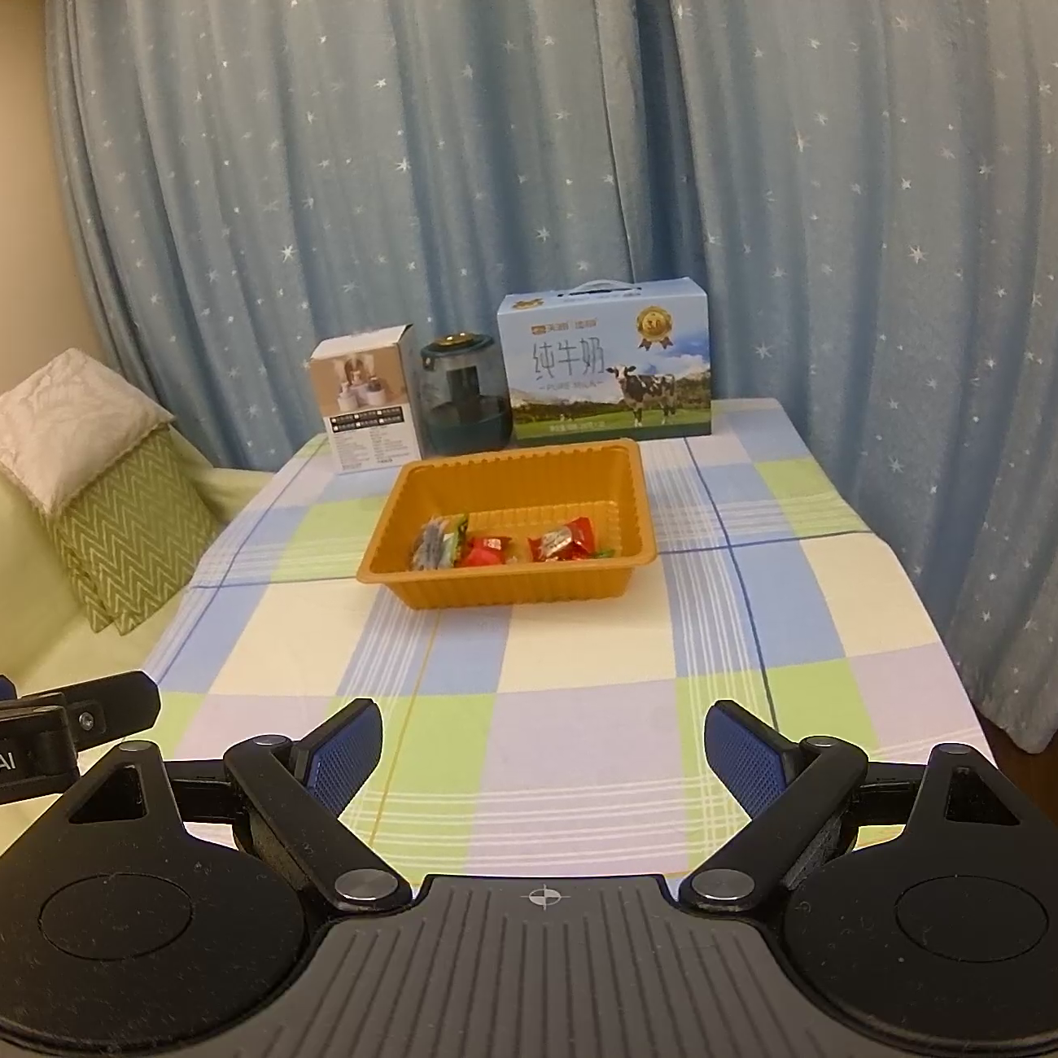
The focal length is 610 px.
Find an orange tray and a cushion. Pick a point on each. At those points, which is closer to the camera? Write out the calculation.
Orange tray: at (520, 494), depth ≈ 70.9 cm
Cushion: at (131, 538), depth ≈ 119.0 cm
Compare the depths: 70.9 < 119.0
Closer: orange tray
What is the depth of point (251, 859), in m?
0.057
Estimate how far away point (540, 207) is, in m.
0.955
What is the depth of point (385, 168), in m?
0.927
